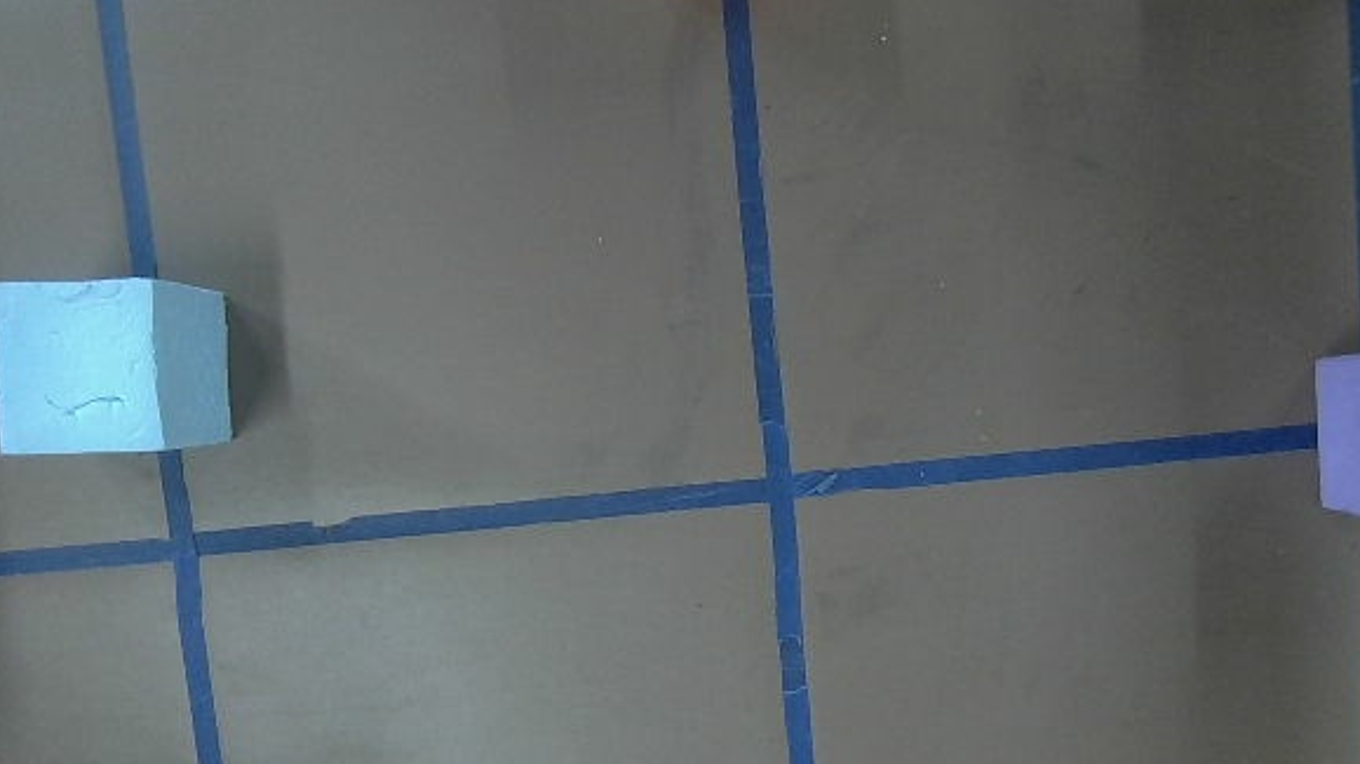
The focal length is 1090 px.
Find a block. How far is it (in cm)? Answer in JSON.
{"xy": [109, 365], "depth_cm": 38.1}
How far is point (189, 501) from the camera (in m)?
0.45
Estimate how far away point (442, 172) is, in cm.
42.9
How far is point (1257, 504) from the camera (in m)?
0.43
